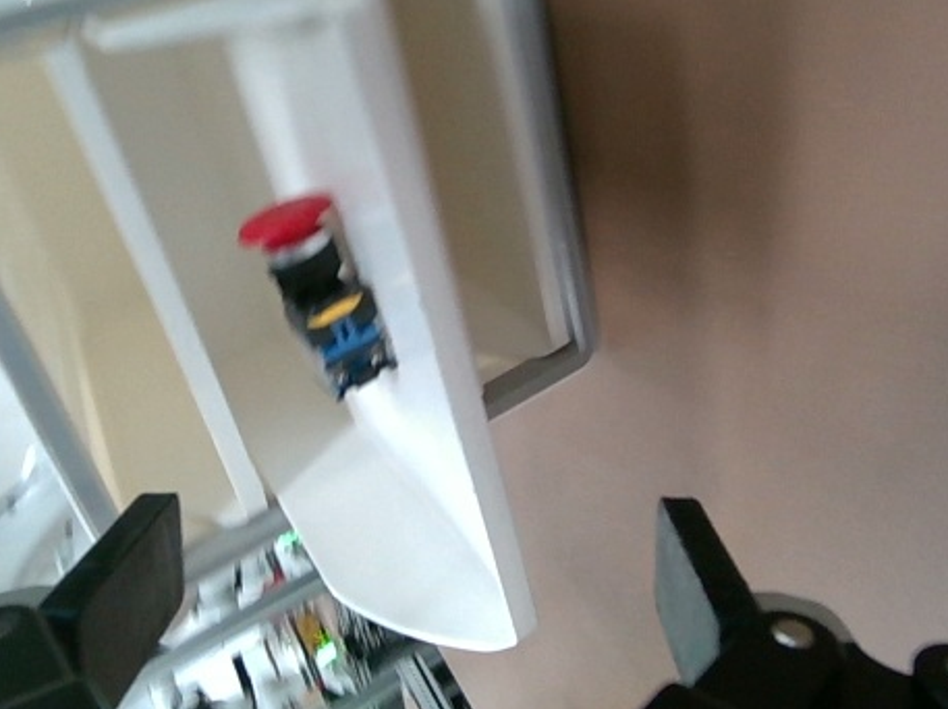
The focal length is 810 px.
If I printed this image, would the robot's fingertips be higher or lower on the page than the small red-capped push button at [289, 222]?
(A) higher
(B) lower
(B)
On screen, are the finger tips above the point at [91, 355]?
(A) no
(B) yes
(A)
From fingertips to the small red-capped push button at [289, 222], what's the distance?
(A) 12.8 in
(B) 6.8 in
(B)
